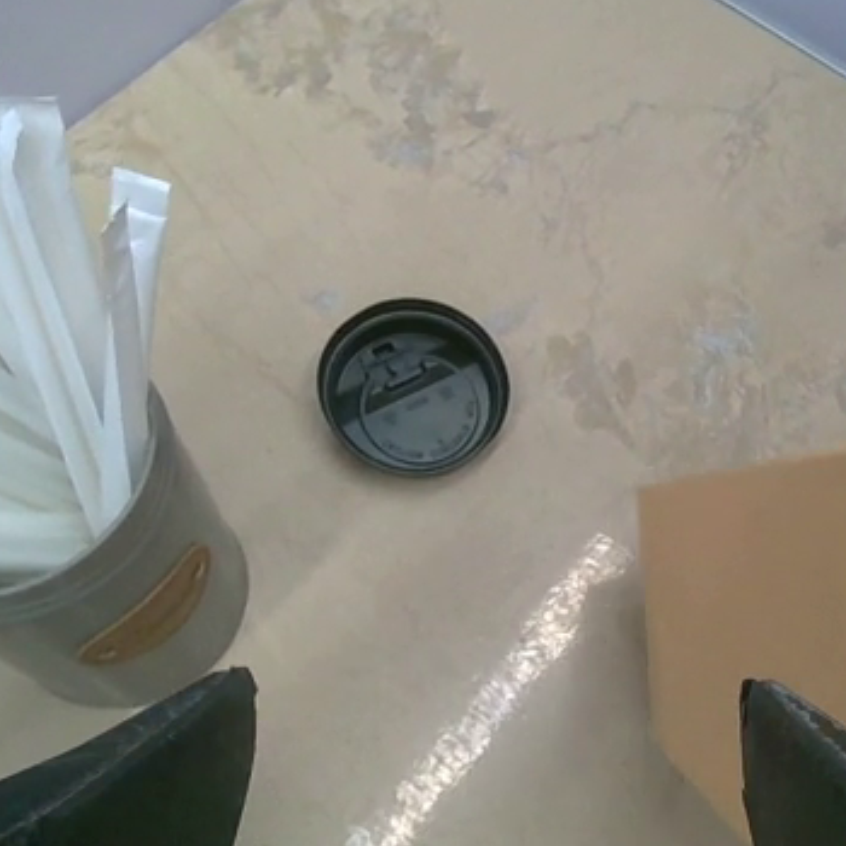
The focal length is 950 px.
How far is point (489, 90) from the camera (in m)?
0.557
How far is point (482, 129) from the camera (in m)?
0.545
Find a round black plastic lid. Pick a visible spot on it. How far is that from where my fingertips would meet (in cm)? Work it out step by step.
Where the fingertips would meet: at (492, 690), depth: about 14.8 cm
Round black plastic lid: at (414, 375), depth: about 47.1 cm
Forward = object depth - fingertip depth = 47.1 - 14.8 = 32.3 cm
Right of the fingertips: about -5.7 cm
Down from the fingertips: about -10.4 cm
Total distance = sqrt(forward^2 + right^2 + down^2) = sqrt(32.3^2 + (-5.7)^2 + (-10.4)^2) = 34.4 cm
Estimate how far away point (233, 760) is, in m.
0.135
